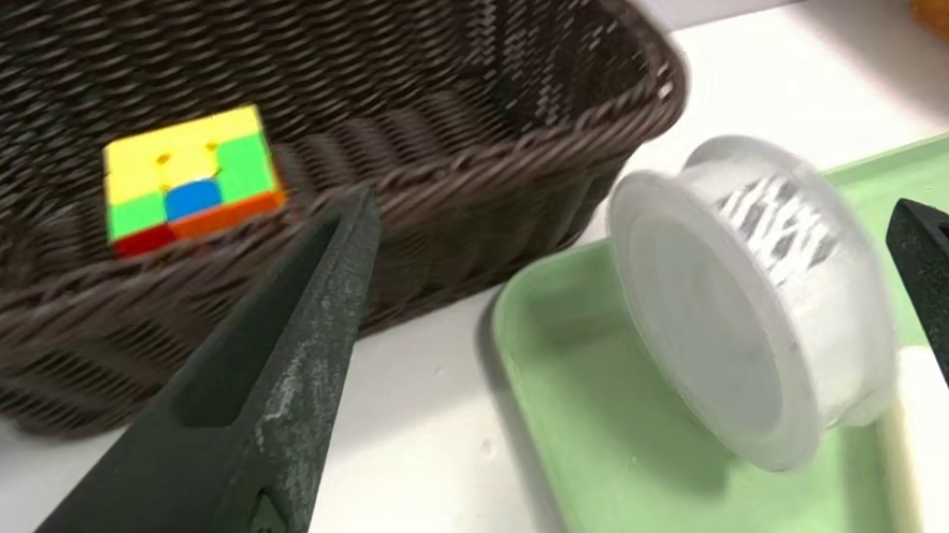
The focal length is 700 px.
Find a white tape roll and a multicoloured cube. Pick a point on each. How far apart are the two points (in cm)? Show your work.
White tape roll: pixel (749, 271), depth ≈ 18.7 cm
Multicoloured cube: pixel (190, 171), depth ≈ 25.4 cm
Difference across the image ≈ 19.2 cm
Depth difference = 25.4 - 18.7 = 6.7 cm
Distance = sqrt(difference across the image^2 + depth difference^2) = sqrt(19.2^2 + 6.7^2) = 20.3 cm
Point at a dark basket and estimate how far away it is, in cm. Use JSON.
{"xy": [458, 74], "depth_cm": 38.3}
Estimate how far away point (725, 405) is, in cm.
23.4
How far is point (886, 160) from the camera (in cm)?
34.6
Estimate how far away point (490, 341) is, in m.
0.292
